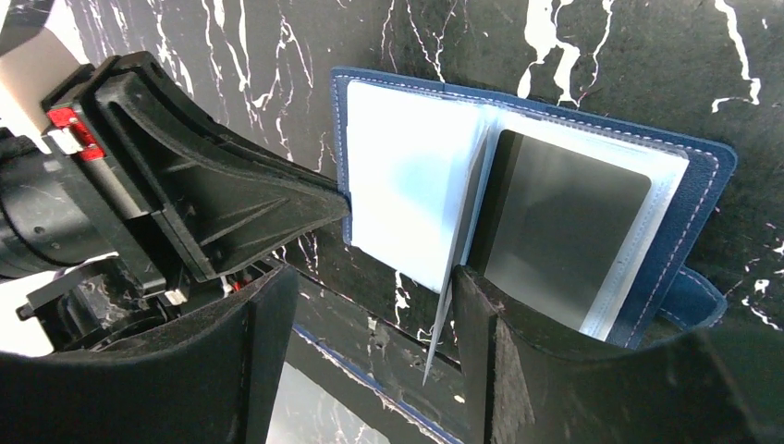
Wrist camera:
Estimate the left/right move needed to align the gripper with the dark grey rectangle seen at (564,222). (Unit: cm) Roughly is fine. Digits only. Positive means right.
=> +7
